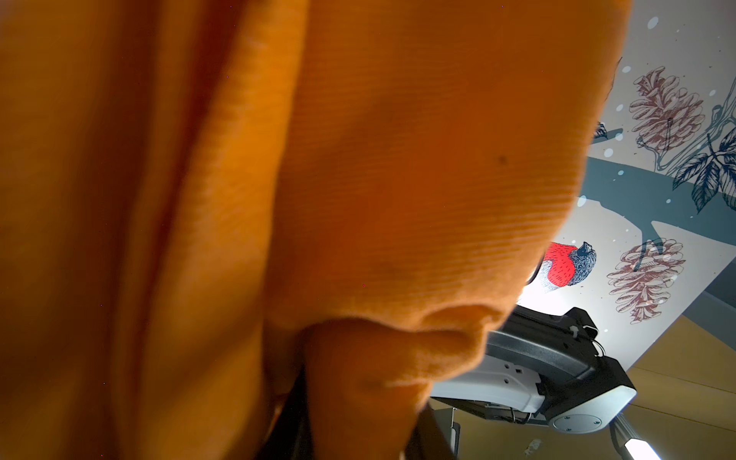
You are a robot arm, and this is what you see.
* **3D distance between the spot at (x=524, y=128) and the spot at (x=214, y=178) (cm):** 6.0
* **the spot at (x=214, y=178) range from camera (cm):** 4.6
* **depth of the spot at (x=580, y=253) (cm):** 58.5
* **sensor-to-spot at (x=666, y=145) distance (cm):** 49.0
* **the spot at (x=611, y=300) or the spot at (x=379, y=71) in front:** spot at (x=379, y=71)
